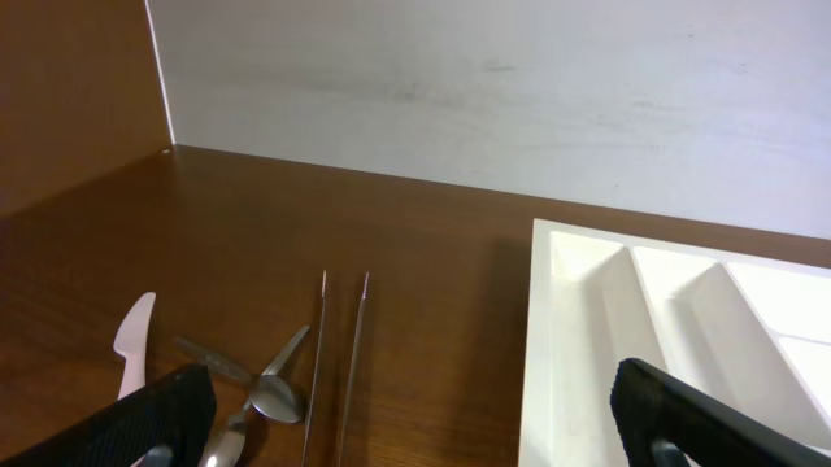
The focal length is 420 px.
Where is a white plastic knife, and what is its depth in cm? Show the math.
Position in the image: (131, 337)
Edges: (115, 343), (146, 347)
Apparent size = sqrt((146 - 115)^2 + (347 - 343)^2) = 31 px
Real size ≈ 2.5 cm
Distance = focal length * real size / apparent size = 420 * 2.5 / 31 = 33.9 cm
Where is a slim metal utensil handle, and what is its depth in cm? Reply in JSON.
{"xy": [359, 324], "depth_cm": 35.6}
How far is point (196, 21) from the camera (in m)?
0.593
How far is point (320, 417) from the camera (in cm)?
28.0
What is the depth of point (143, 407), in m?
0.072
